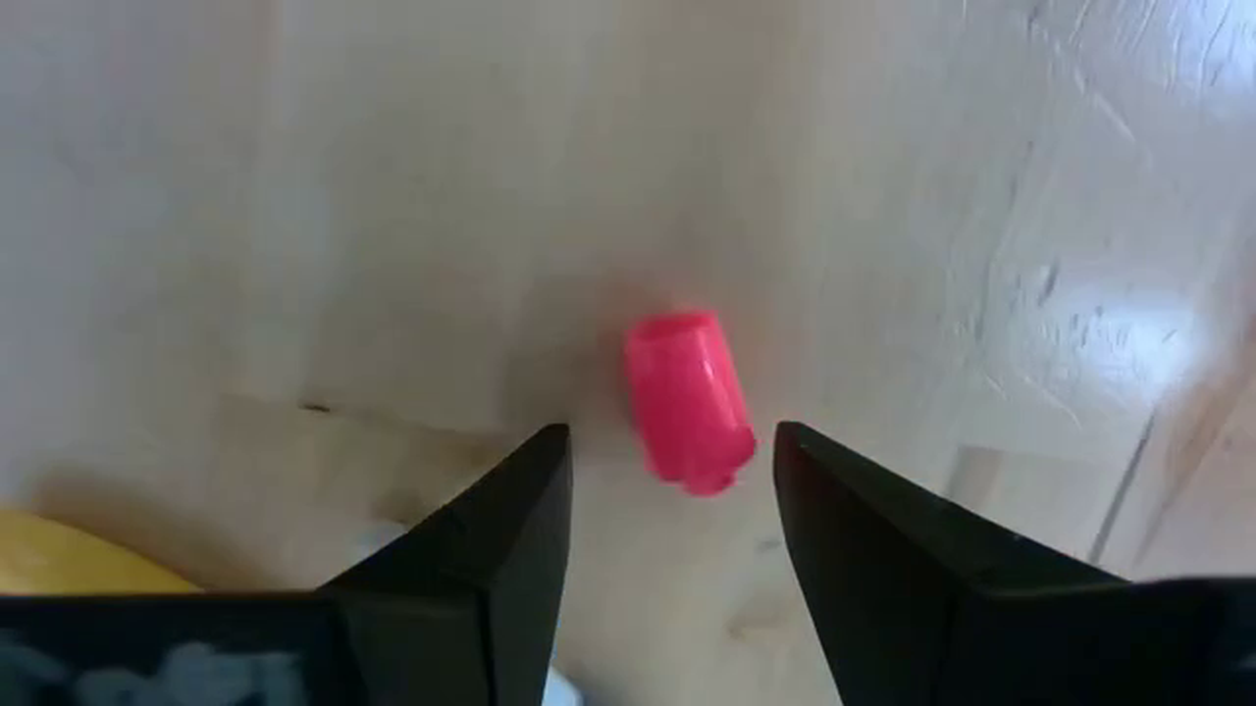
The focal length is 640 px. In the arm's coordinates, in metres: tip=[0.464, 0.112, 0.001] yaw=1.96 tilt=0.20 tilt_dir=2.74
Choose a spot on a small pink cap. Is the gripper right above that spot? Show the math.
Small pink cap: pixel (689, 401)
Going straight down, the gripper lands at: (688, 458)
Offset right in the picture ≈ -0.001 m
Offset up in the picture ≈ 0.011 m
Picture right, in the arm's axes = (cos(yaw), sin(yaw)) = (cos(1.96), sin(1.96)) = (-0.379, 0.925)
Picture up, in the arm's axes = (-sin(yaw), cos(yaw)) = (-0.925, -0.379)
Move = offset right × picture right + offset up × picture up = -0.001 × (-0.379, 0.925) + 0.011 × (-0.925, -0.379) = (-0.010, -0.005) m
Target = tip + move = (0.464, 0.112) + (-0.010, -0.005) = (0.454, 0.107) m
Length of the move = √((-0.010)² + (-0.005)²) = 0.011 m
Lined up (within 0.02 m)? 0.011 < 0.02, so yes
